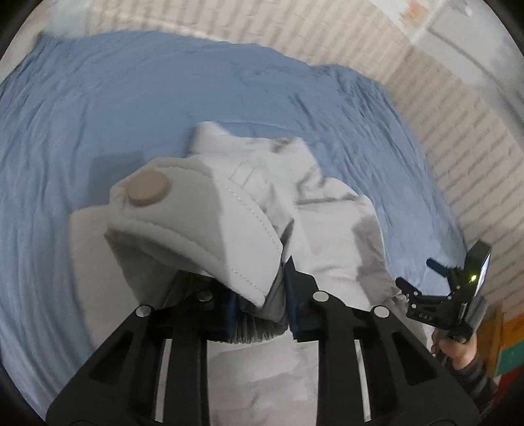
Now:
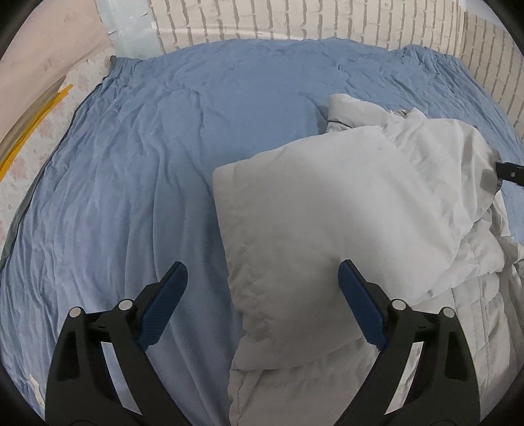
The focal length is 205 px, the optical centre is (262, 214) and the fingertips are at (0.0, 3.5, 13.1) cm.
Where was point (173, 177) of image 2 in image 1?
[48, 205]
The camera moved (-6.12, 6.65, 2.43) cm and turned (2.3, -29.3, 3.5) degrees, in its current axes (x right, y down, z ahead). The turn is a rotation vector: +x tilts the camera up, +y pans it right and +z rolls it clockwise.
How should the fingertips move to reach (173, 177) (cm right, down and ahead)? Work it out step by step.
Match in image 1: (48, 205)
Lens distortion: noticeable, but triangulation still works here
With the camera's turn undone = (48, 205) rotated by (-2.3, 29.3, -3.5) degrees = (200, 222)
Parallax in y = 222 − 177 = 45 px
Pixels from centre = 222 − 214 = 8 px
Depth = (focal length × move down − pixels from centre × move ahead) ÷ parallax = (205 × 6.65 − 8 × 2.43) ÷ 45 = (1363.25 − 19.44) ÷ 45 = 1343.81 ÷ 45 = 29.9 cm
Right of the camera ≈ -14.0 cm
Down from the camera ≈ -5.7 cm
From the fingertips = (right, down, depth) − fingertips = (-14.0, -5.7, 29.9) − (0.0, 3.5, 13.1) = (-14.0, -9.2, 16.8) cm
Would the fingertips close on that exact spot? no
